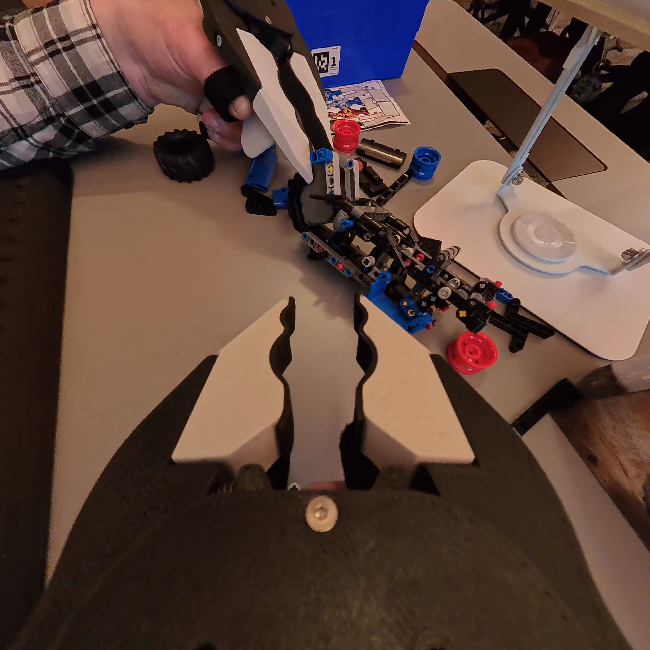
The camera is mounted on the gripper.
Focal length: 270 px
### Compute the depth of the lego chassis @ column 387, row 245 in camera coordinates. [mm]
190

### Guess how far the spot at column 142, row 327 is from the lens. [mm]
220

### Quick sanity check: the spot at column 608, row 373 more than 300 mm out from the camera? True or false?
False.

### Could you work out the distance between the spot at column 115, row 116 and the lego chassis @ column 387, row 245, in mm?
287

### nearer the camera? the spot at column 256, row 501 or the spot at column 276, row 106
spot at column 256, row 501

